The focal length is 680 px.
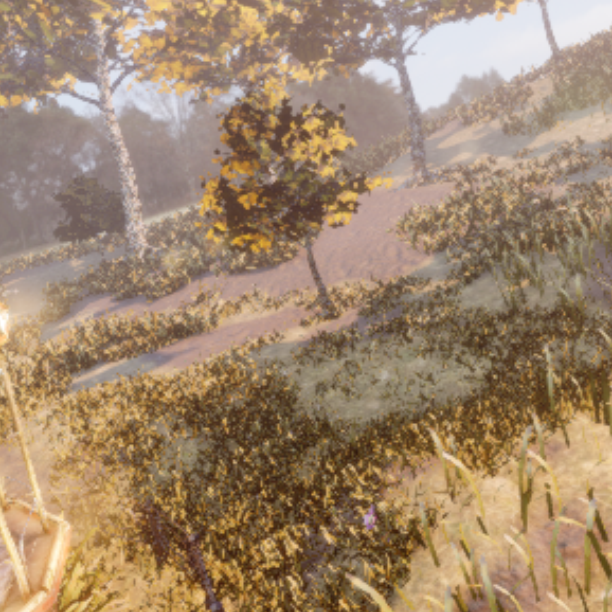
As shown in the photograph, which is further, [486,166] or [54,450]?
[486,166]

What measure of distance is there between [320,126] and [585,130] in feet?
61.6

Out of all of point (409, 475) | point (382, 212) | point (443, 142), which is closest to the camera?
point (409, 475)

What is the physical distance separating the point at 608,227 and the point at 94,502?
1525 centimetres

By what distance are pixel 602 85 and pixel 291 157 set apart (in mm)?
26882

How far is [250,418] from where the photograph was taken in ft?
51.3

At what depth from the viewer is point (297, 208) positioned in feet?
64.1

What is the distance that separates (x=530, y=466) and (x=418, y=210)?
19.8 meters

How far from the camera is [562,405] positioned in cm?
1231

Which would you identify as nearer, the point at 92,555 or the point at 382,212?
the point at 92,555

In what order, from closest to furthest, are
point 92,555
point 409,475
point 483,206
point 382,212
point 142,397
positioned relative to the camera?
point 409,475
point 92,555
point 142,397
point 483,206
point 382,212

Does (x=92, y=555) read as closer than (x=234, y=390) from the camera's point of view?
Yes

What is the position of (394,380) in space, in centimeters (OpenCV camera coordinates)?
(204, 158, 1591)

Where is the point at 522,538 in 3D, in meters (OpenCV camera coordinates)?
(2.63, 2.76, 8.76)

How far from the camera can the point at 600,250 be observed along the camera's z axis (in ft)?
61.1

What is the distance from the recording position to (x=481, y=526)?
9.40m

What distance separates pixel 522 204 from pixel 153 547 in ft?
62.0

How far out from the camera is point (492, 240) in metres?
22.5

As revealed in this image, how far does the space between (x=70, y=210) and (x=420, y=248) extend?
29.0 m

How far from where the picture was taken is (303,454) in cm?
1367

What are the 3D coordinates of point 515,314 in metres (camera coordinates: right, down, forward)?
(5.04, 0.10, 16.51)

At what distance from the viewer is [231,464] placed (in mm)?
14746

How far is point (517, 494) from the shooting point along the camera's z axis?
10.1 m
